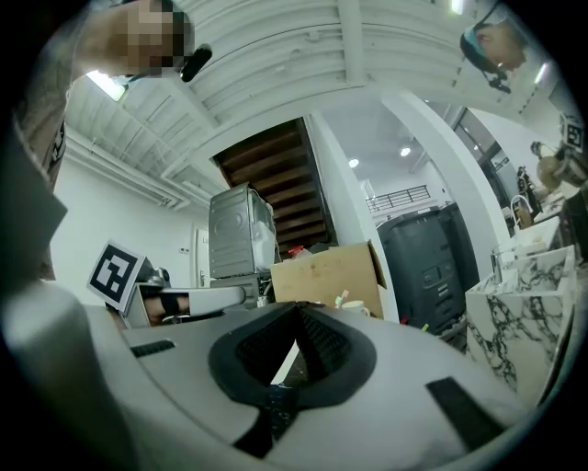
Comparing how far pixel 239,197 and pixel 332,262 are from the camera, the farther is pixel 239,197.
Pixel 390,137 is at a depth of 3.47 metres.
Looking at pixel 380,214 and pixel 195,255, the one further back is pixel 380,214.
